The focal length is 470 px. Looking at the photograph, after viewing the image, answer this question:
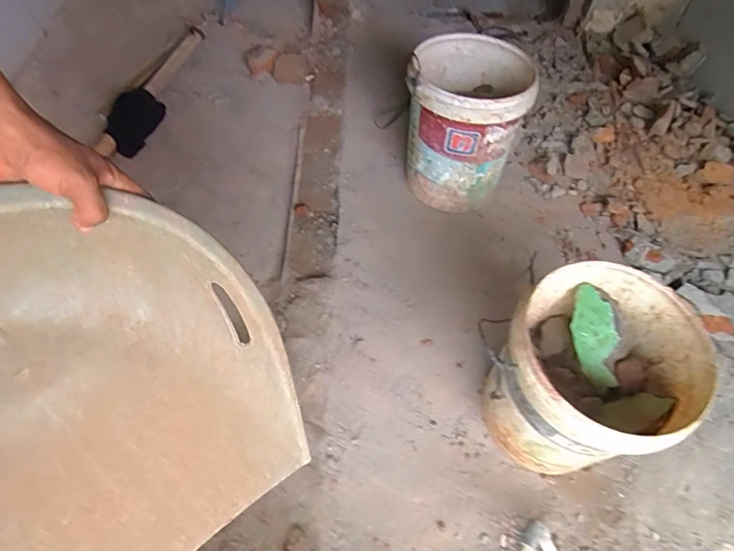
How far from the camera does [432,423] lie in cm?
97.8

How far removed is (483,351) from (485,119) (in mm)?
513

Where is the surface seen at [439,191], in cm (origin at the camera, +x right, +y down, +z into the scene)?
(19.2, -22.1, 122.2)

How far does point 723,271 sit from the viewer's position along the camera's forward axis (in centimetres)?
117.4

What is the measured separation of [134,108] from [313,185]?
0.627 meters

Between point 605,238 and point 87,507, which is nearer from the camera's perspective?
point 87,507

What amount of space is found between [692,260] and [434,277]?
685 mm

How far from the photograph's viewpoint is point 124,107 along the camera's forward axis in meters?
1.487

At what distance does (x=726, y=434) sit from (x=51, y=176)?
4.109 feet

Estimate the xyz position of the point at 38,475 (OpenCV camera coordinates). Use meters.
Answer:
(-0.324, 0.199, 0.485)

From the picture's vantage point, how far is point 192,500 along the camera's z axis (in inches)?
21.02

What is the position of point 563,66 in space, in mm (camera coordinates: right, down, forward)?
(715, -759, 1662)

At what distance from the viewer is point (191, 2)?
5.647 feet

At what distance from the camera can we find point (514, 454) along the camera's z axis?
0.916 m

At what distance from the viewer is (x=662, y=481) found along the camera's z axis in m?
0.916

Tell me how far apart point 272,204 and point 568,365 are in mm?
862

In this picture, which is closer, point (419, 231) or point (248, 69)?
point (419, 231)

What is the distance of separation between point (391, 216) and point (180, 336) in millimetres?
789

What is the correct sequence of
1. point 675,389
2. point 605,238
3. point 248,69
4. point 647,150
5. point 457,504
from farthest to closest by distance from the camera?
point 248,69
point 647,150
point 605,238
point 457,504
point 675,389

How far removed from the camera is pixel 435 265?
1192 mm

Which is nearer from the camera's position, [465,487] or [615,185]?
[465,487]

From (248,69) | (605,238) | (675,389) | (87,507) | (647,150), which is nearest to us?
(87,507)

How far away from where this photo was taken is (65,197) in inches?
15.71
